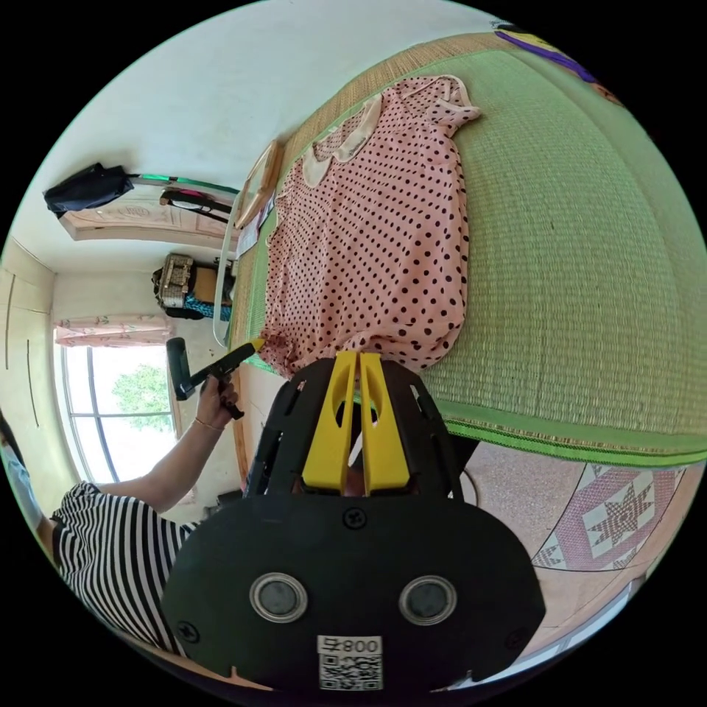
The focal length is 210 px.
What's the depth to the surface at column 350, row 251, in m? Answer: 0.343 m.
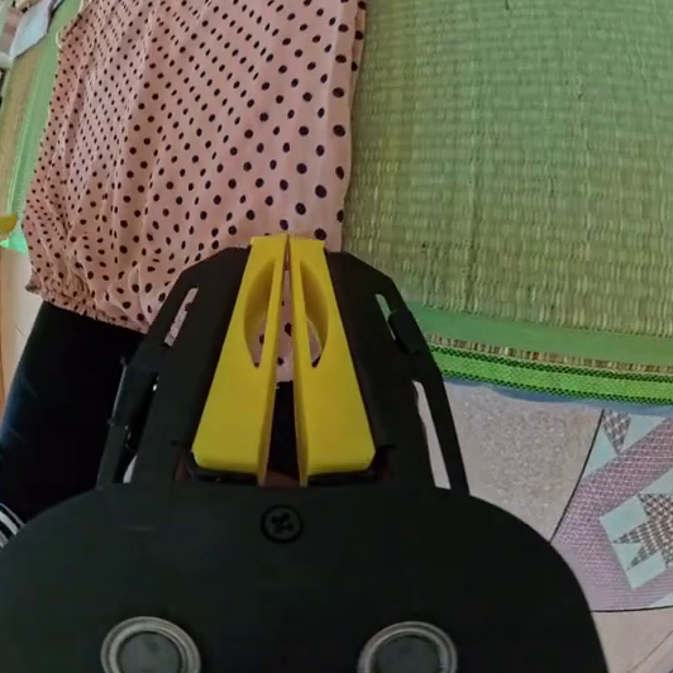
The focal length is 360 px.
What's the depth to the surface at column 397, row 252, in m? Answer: 0.208 m.
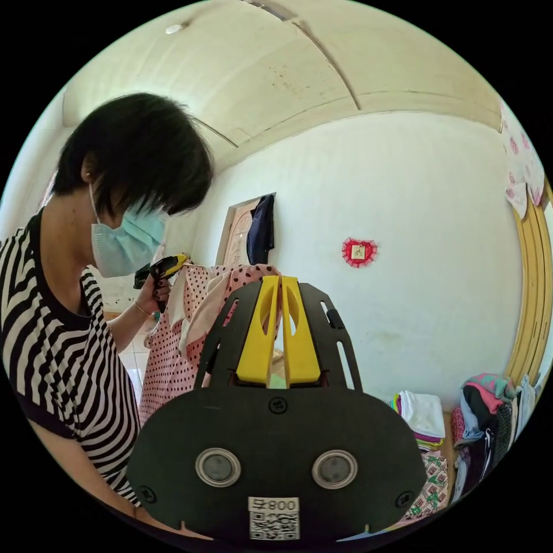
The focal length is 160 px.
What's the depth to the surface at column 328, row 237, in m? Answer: 1.803 m.
